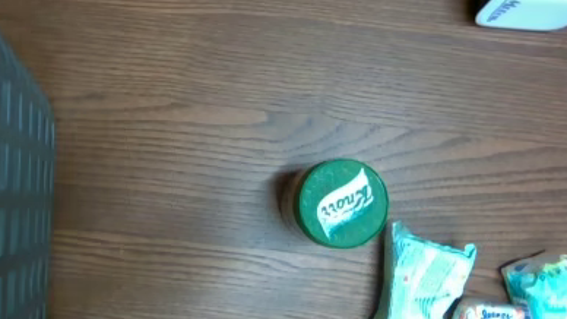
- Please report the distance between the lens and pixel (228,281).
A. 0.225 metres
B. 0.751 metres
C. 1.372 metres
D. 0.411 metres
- D.
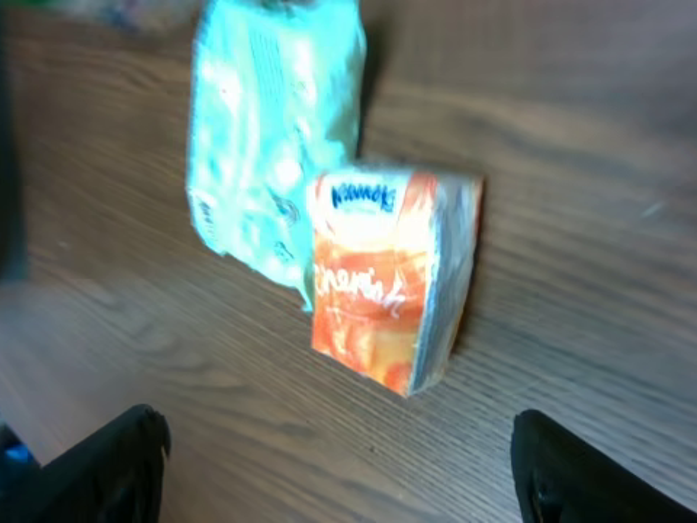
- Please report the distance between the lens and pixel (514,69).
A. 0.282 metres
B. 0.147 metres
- B.
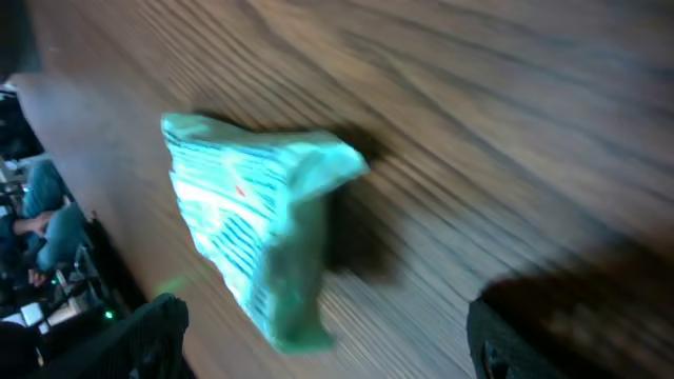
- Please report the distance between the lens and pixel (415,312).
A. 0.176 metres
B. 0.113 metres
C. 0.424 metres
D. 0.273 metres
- B.
